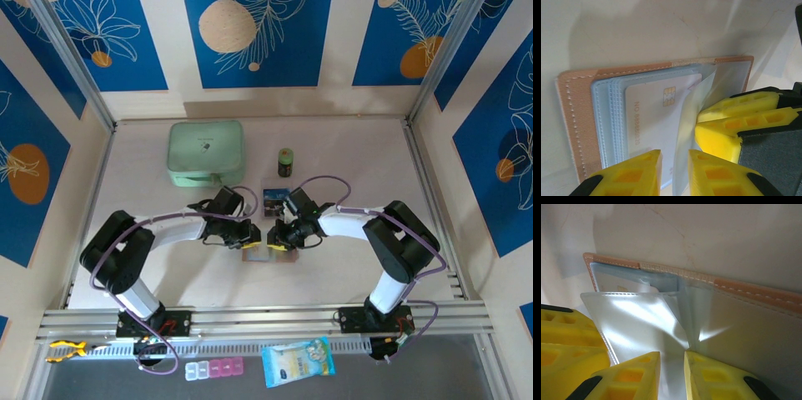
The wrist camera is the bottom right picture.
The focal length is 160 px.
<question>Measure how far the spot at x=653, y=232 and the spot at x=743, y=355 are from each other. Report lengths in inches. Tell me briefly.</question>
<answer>About 2.7 in apart.</answer>
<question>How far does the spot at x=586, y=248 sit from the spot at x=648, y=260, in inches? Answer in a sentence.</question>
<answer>That's roughly 2.6 in.</answer>
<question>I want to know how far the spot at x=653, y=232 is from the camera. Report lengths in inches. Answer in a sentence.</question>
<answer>I'd say 2.9 in.</answer>
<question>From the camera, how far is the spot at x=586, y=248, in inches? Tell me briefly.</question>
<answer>Maybe 4.8 in.</answer>
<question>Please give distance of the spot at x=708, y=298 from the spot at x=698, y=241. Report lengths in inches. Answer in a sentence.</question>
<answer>It comes to 0.9 in.</answer>
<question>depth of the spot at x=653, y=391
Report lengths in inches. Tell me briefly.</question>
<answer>Maybe 2.7 in.</answer>
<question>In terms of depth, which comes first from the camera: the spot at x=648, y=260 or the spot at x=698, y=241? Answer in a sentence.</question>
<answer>That would be the spot at x=698, y=241.</answer>
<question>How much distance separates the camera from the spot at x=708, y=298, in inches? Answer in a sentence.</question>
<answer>It's about 2.7 in away.</answer>
